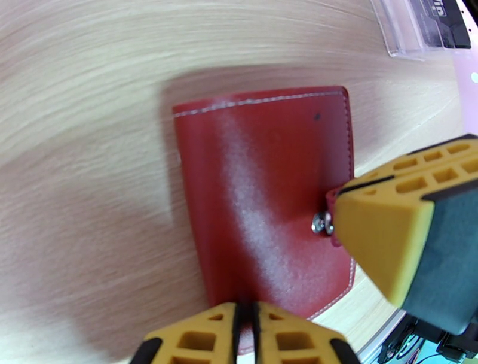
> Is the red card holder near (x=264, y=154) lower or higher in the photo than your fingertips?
Higher.
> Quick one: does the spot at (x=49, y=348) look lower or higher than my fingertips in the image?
Lower.
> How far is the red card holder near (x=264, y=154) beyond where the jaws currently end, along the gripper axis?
Approximately 0.9 inches.
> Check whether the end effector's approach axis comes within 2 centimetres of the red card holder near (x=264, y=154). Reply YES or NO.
NO.
